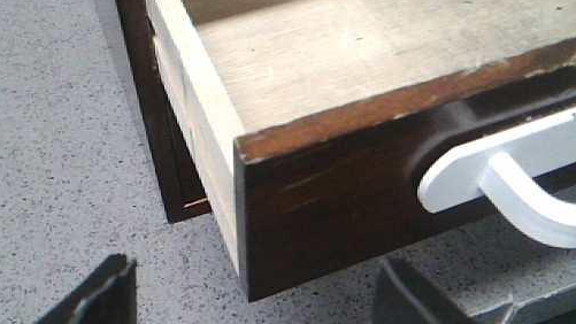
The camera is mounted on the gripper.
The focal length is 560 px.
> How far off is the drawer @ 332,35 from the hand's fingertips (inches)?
Roughly 7.4 inches.
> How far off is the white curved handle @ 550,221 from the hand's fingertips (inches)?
Roughly 3.7 inches.
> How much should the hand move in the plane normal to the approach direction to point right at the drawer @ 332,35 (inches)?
Right 1.6 inches / up 0.8 inches.
